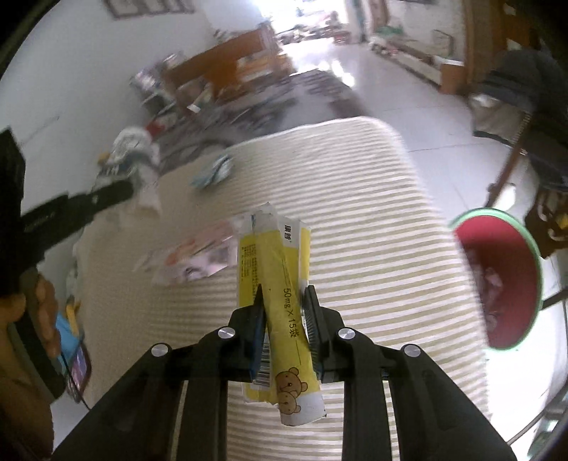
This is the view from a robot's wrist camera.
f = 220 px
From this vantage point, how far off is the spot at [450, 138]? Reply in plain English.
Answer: 115.3 cm or so.
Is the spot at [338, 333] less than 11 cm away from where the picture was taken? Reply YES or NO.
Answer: YES
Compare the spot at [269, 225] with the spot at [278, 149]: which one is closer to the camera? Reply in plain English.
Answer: That would be the spot at [269, 225].
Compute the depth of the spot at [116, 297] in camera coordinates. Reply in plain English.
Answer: Looks like 30.4 cm.
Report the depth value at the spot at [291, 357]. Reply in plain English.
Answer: Roughly 8.9 cm.
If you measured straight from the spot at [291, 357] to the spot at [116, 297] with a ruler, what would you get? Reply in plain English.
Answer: It comes to 38.6 cm.
